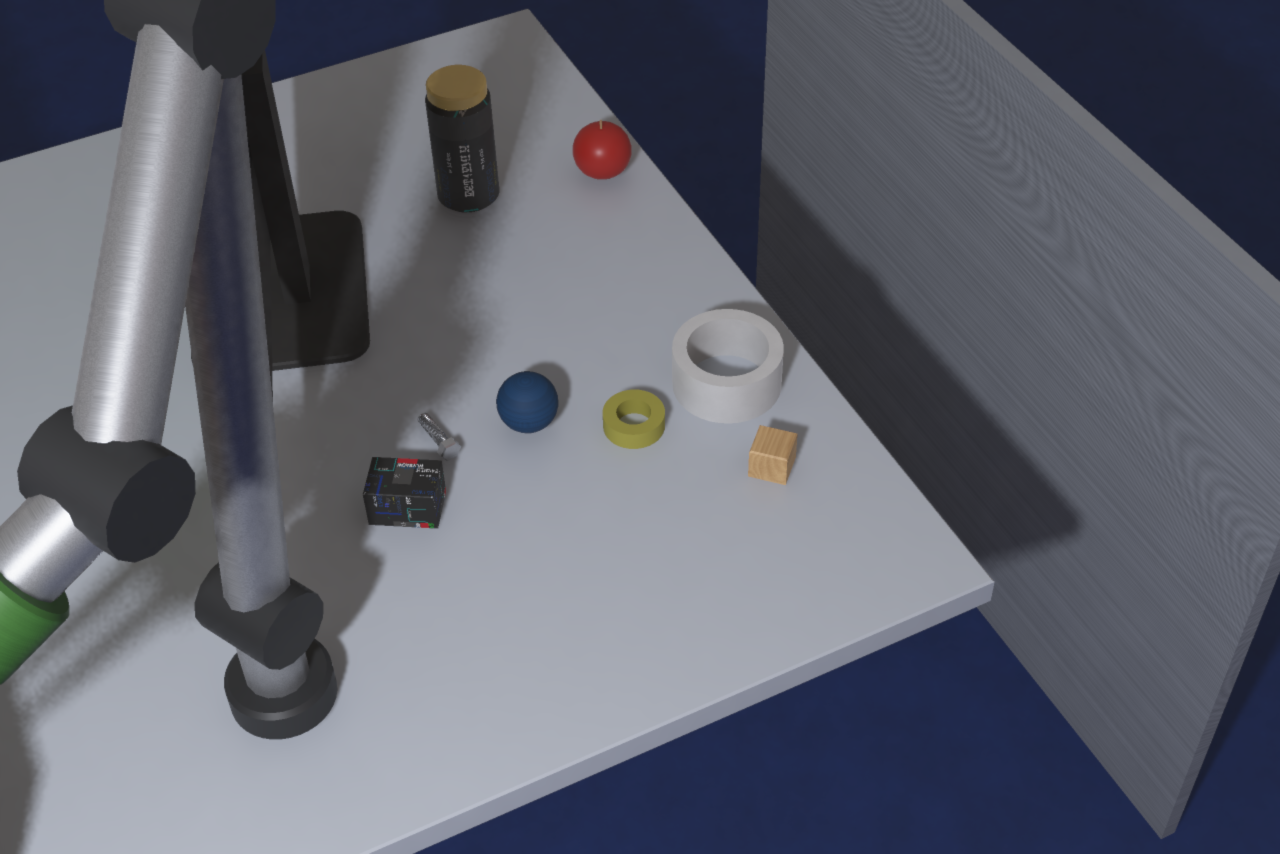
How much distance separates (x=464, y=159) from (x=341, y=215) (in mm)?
147

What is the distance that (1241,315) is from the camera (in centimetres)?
159.5

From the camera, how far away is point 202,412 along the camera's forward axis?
117.7 cm

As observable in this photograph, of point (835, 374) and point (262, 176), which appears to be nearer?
point (262, 176)

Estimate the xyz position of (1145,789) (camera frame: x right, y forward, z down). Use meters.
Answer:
(0.596, 2.059, 0.428)

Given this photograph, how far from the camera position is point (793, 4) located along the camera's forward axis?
219.1 cm

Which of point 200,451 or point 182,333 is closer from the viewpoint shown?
point 200,451

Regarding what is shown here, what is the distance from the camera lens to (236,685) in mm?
1374

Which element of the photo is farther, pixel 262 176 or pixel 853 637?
pixel 262 176

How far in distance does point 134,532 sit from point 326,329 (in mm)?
746

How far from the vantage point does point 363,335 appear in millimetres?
1680

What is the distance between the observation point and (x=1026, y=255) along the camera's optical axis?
74.60 inches

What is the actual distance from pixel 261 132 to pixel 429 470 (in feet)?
1.12

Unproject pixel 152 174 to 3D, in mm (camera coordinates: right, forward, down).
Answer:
(-269, 965, -140)

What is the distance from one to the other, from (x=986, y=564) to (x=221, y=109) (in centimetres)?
144.2

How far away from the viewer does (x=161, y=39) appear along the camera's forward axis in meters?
0.97

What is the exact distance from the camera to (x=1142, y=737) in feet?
6.64

